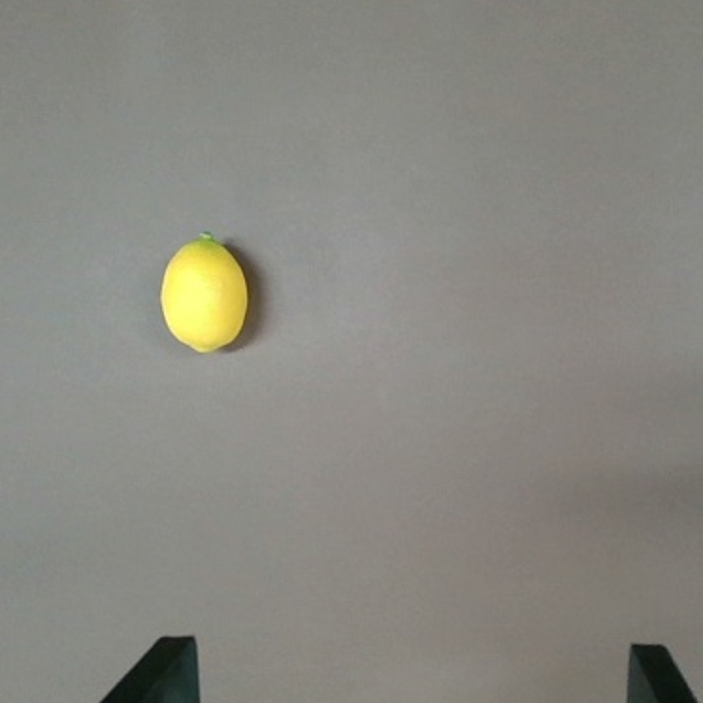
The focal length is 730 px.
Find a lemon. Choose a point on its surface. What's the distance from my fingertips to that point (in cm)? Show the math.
Where the fingertips would meet: pixel (414, 680), depth ≈ 16.4 cm
Lemon: pixel (204, 291), depth ≈ 55.1 cm
Forward = object depth − fingertip depth = 55.1 − 16.4 = 38.7 cm
Right of the fingertips ≈ -18.3 cm
Down from the fingertips ≈ -14.7 cm
Distance = √(forward² + right² + down²) = √(38.7² + (-18.3)² + (-14.7)²) = 45.3 cm
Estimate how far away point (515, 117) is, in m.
0.59
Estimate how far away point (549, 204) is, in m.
0.60
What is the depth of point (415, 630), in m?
0.63
